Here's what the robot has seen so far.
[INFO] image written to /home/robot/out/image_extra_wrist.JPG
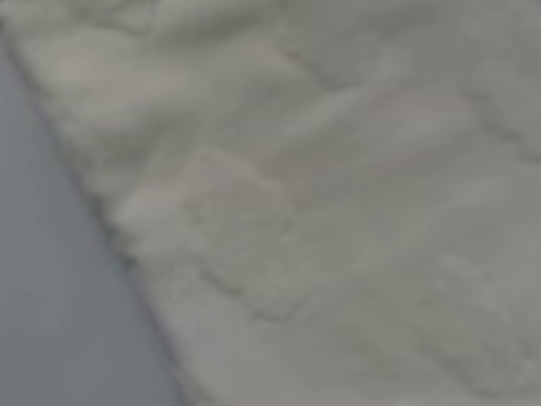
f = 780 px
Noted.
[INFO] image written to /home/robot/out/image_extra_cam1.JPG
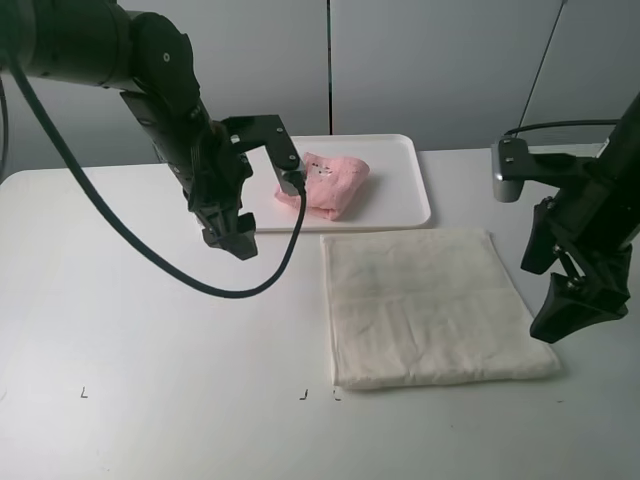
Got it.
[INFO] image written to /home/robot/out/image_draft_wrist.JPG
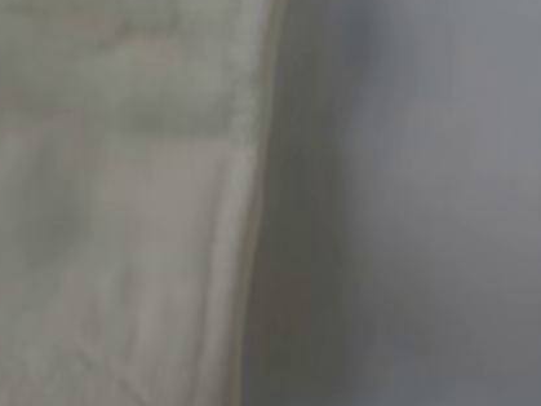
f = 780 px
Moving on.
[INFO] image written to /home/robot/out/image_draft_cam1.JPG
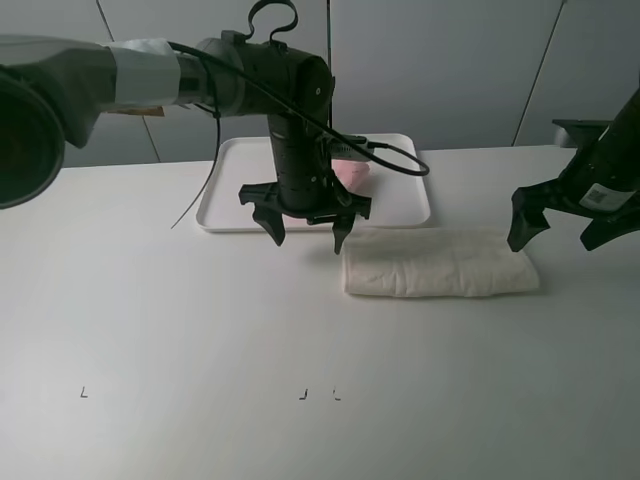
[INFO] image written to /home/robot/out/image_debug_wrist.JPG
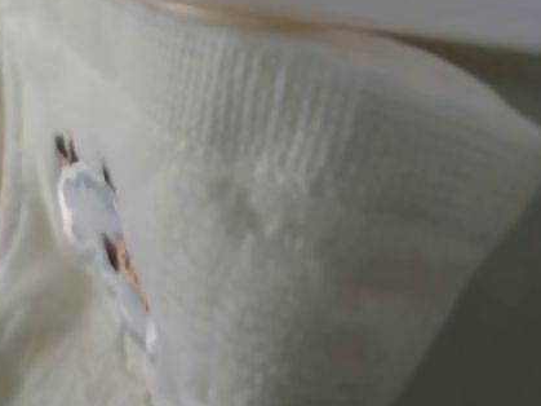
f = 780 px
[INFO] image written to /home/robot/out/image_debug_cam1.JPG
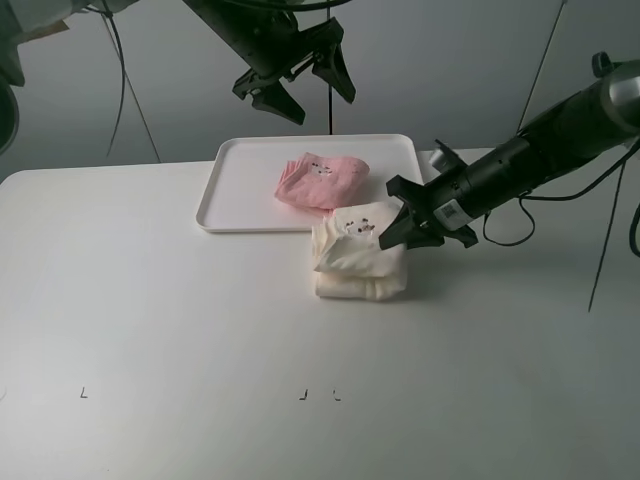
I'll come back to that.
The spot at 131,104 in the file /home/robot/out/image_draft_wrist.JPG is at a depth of 17 cm.
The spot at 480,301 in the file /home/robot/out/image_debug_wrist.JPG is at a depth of 14 cm.
